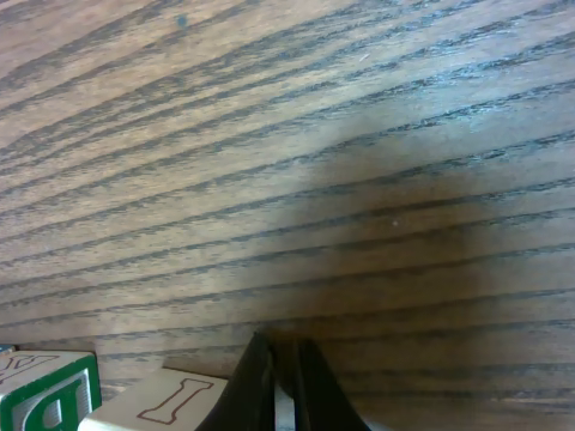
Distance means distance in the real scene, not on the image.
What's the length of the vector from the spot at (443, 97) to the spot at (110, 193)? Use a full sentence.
The 3D distance between the spot at (443, 97) and the spot at (110, 193) comes to 9.3 centimeters.
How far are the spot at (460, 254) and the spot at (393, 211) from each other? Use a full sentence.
The spot at (460, 254) and the spot at (393, 211) are 1.8 centimeters apart.
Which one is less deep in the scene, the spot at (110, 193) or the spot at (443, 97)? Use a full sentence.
Checking the spot at (110, 193) against the spot at (443, 97), the one with less depth is the spot at (443, 97).
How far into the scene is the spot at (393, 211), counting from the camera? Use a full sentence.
From where the picture was taken, the spot at (393, 211) is about 9.1 centimeters away.
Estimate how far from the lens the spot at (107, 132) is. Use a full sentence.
Looking through the camera, the spot at (107, 132) is about 11.4 centimeters away.
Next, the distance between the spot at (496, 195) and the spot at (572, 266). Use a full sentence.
The estimated distance from the spot at (572, 266) to the spot at (496, 195) is 2.1 centimeters.
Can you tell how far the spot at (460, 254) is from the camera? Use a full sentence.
The estimated depth of the spot at (460, 254) from the camera is 8.7 centimeters.
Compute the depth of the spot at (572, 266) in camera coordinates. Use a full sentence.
The spot at (572, 266) lies at roughly 8.0 centimeters from the camera.
